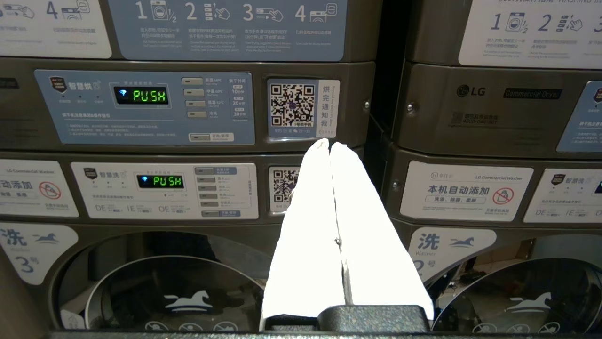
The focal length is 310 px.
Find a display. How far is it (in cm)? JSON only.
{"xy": [130, 95], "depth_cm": 41.6}
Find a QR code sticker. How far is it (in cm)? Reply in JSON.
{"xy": [291, 95], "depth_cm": 43.3}
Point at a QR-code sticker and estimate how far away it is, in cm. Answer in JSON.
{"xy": [283, 174], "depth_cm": 49.2}
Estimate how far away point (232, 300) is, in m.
0.646
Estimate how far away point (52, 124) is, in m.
0.439
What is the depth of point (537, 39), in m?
0.394
